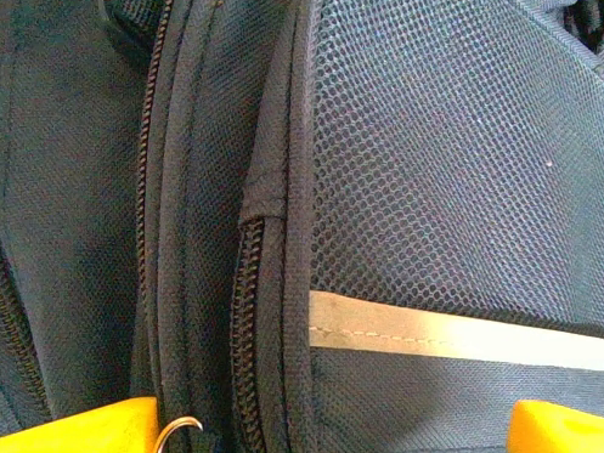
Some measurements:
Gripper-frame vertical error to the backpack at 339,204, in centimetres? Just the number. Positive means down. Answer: -3.9
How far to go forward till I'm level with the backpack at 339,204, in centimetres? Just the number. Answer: 1.5
